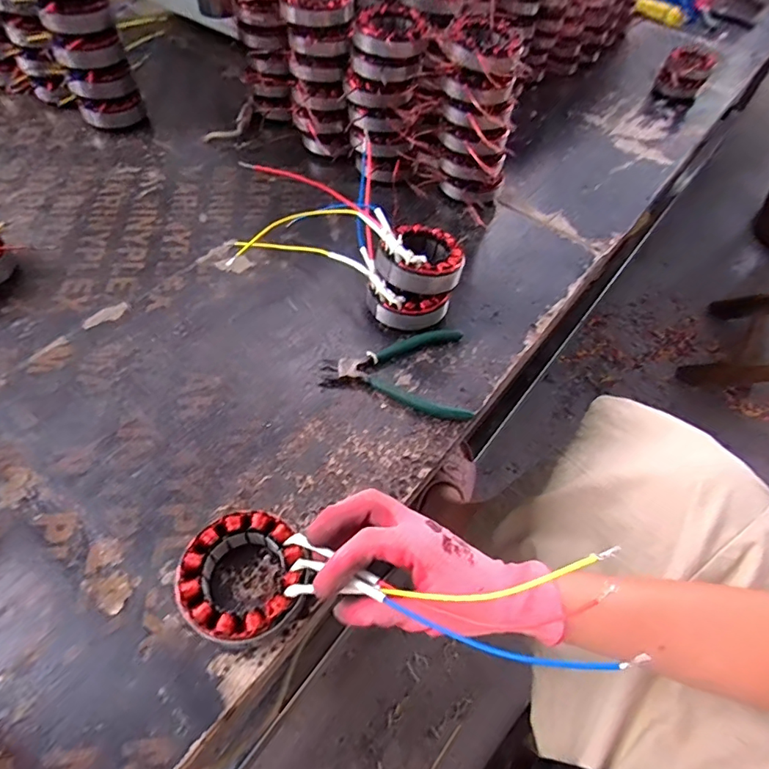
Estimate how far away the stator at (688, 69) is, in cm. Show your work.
Edges: (700, 45), (669, 100)
Physical size parallel to the image plane ~ 11.9 cm
Apparent size = sqrt((700 - 669)**2 + (100 - 45)**2) = 63 px
Focal length ~ 490 px
Distance = focal length * physical size / apparent size = 490 * 11.9 / 63 = 92.6 cm
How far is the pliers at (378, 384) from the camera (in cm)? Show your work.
Edges: (321, 367), (473, 416)
Physical size parallel to the image plane ~ 15.9 cm
Apparent size = sqrt((473 - 321)**2 + (416 - 367)**2) = 160 px
Distance = focal length * physical size / apparent size = 490 * 15.9 / 160 = 48.7 cm
